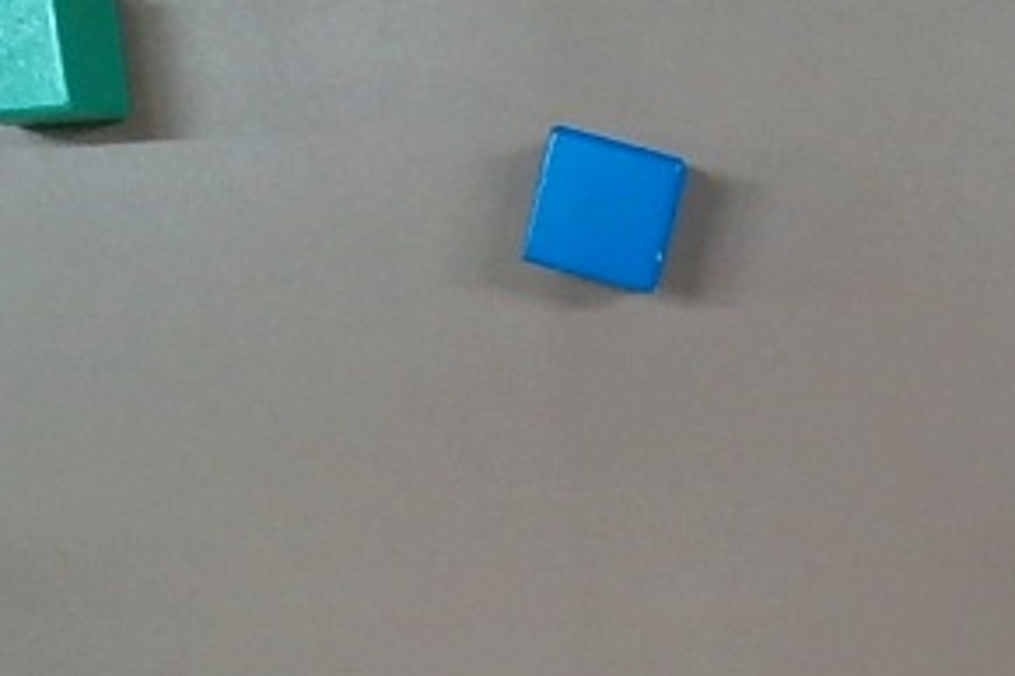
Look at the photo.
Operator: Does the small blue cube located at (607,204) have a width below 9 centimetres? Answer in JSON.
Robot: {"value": true}
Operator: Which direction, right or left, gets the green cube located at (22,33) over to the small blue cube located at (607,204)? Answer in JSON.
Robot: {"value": "right"}
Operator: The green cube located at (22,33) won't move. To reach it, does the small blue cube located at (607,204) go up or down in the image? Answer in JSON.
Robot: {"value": "up"}
